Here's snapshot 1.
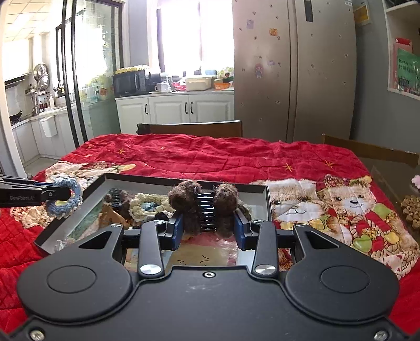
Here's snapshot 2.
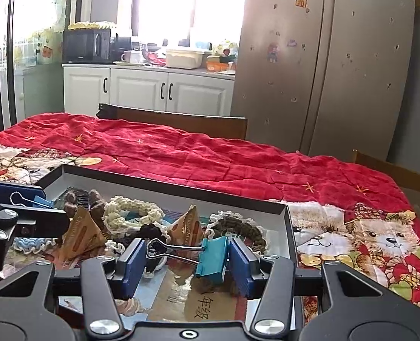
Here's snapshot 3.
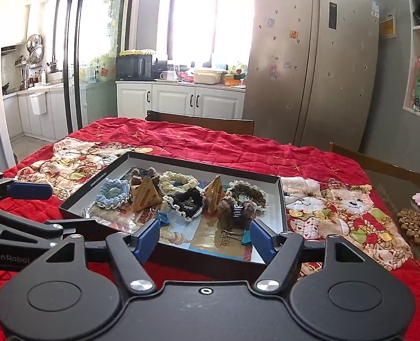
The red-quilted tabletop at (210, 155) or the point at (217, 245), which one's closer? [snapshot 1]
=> Looks like the point at (217, 245).
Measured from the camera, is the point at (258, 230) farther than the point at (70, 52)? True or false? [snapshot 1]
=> False.
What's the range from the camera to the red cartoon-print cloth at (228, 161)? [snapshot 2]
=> It's about 52.9 cm away.
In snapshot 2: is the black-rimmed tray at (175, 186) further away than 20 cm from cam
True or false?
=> True.
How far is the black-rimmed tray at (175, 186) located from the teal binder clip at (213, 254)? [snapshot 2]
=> Estimated: 22.0 cm.
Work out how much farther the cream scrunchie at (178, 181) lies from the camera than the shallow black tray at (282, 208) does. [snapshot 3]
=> Estimated 7.0 cm.
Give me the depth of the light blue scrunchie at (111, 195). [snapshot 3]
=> Approximately 33.8 cm.
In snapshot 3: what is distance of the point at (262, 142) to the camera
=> 64.2 cm, roughly.
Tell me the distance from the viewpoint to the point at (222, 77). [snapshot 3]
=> About 197.2 cm from the camera.
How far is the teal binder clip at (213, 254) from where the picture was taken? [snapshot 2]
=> The depth is 13.8 cm.
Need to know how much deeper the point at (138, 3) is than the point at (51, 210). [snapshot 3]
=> Depth difference is 152.1 cm.
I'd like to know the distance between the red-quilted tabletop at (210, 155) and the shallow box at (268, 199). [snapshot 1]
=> Somewhere around 24.1 cm.
